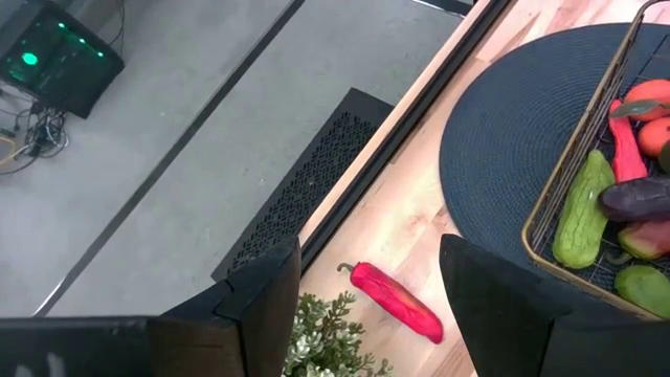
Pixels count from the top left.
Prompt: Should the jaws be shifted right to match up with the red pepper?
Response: yes

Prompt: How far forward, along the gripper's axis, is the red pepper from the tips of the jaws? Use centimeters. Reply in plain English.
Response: In the pointing direction, the distance still to close between the jaws and the red pepper is 22.1 centimeters.

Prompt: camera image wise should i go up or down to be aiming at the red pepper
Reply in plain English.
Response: To point straight at the red pepper, the robot's hand shifts in its camera picture down.

